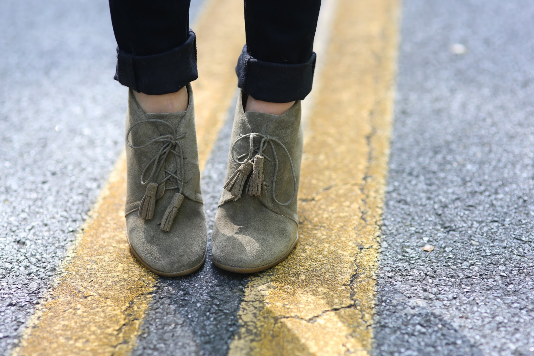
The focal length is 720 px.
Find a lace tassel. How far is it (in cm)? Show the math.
Location: (257, 178)
Edges: (255, 195), (259, 155)
Size in pixels = sqrt((259 - 255)**2 + (195 - 155)**2) = 40 px
Real size ~ 4.5 cm
Depth = focal length * real size / size in pixels = 720 * 4.5 / 40 = 81.0 cm
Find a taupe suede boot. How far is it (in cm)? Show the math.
Location: (165, 191)
Edges: (131, 91), (171, 276)
Size in pixels = sqrt((171 - 131)**2 + (276 - 91)**2) = 189 px
Real size ~ 21.3 cm
Depth = focal length * real size / size in pixels = 720 * 21.3 / 189 = 81.1 cm
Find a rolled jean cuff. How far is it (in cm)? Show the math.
Location: (159, 69)
Edges: (114, 78), (195, 61)
Size in pixels = sqrt((195 - 114)**2 + (78 - 61)**2) = 83 px
Real size ~ 8.8 cm
Depth = focal length * real size / size in pixels = 720 * 8.8 / 83 = 76.3 cm
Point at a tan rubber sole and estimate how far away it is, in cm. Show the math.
Location: (255, 268)
Edges: (217, 266), (293, 248)
Size in pixels = sqrt((293 - 217)**2 + (266 - 248)**2) = 78 px
Real size ~ 8.7 cm
Depth = focal length * real size / size in pixels = 720 * 8.7 / 78 = 80.3 cm
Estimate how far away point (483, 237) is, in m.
0.854
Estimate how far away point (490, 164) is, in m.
0.998
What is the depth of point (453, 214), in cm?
89.6
